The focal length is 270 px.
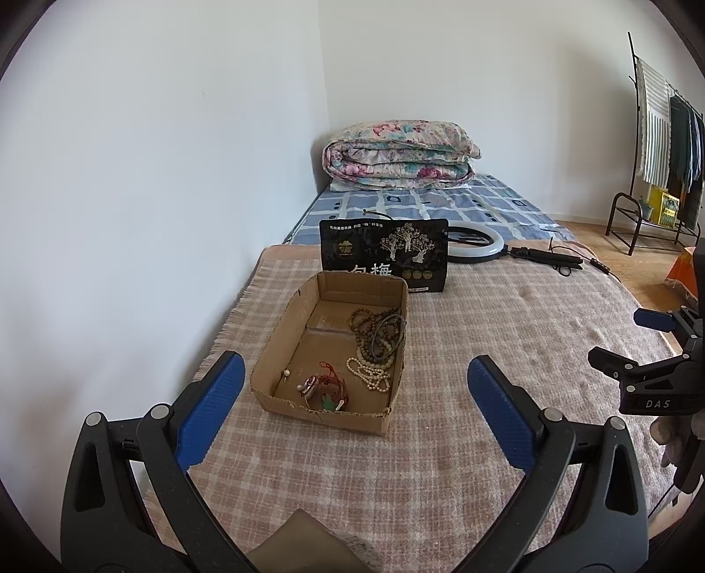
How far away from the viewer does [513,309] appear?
1.484 ft

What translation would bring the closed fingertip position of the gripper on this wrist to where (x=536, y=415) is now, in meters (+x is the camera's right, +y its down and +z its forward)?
(0.057, 0.007, -0.069)

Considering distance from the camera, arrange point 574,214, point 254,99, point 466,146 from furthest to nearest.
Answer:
point 574,214 → point 466,146 → point 254,99

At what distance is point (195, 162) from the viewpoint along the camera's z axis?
0.394 m

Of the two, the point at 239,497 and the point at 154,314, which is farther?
the point at 154,314

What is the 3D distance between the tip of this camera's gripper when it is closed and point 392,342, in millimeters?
290

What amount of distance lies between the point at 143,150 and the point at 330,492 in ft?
1.629

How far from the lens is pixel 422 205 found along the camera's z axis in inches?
39.44

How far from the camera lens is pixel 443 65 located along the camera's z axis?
1.219m

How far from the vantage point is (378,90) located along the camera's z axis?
1363 millimetres

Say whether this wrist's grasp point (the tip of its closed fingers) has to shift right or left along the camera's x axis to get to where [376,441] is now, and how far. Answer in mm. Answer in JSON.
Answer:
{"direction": "right", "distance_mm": 28}

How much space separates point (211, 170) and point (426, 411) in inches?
21.54

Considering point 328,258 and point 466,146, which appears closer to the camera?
point 328,258

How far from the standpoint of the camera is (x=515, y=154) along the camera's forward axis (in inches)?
57.57

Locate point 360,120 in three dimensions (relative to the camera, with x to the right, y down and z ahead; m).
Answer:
(0.042, -0.977, 1.480)

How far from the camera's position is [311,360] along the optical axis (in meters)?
0.395

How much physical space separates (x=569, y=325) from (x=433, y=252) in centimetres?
31.3

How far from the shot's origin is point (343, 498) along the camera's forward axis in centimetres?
22.5

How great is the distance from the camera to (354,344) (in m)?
0.419

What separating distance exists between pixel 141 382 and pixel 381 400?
33.5cm

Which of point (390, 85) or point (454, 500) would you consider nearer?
point (454, 500)

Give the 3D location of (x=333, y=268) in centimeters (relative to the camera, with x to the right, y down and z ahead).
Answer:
(-3.8, -1.9, 52.0)

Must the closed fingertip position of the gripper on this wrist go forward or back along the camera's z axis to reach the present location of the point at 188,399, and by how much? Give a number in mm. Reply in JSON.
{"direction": "back", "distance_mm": 60}

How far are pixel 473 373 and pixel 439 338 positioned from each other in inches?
13.38

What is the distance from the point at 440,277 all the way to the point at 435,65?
152.3cm

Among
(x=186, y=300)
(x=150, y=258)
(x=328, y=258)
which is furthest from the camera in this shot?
(x=328, y=258)

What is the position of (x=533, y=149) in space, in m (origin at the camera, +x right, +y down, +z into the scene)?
(1.240, -0.884, 1.412)
